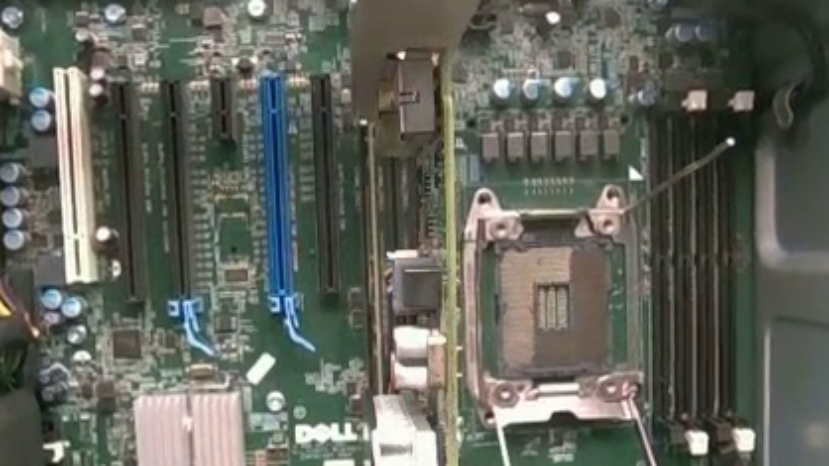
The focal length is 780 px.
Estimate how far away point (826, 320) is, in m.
0.300
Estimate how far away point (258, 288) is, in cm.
33.3
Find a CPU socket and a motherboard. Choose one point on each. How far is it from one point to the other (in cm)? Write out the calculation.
CPU socket: at (550, 348), depth: about 33.9 cm
Motherboard: at (223, 246), depth: about 33.1 cm
Difference in the image plane: about 14.7 cm
Depth difference = 33.9 - 33.1 = 0.8 cm
Straight-line distance = sqrt(difference in the image plane^2 + depth difference^2) = sqrt(14.7^2 + 0.8^2) = 14.7 cm
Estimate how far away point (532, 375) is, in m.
0.339
